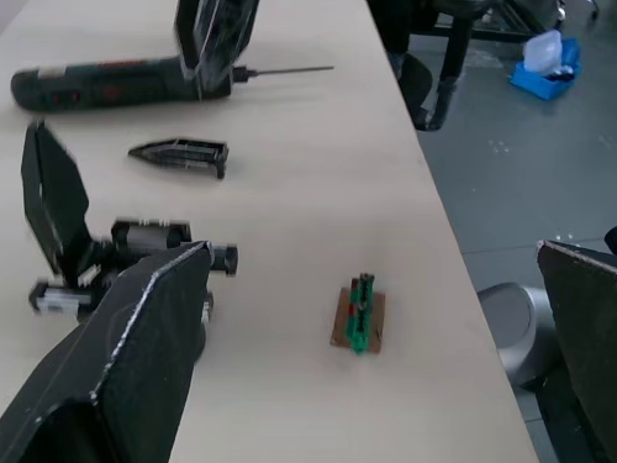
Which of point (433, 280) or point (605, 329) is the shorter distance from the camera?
point (605, 329)
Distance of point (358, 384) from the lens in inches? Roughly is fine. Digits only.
10
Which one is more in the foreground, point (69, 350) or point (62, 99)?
point (69, 350)
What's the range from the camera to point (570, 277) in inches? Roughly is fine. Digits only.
3
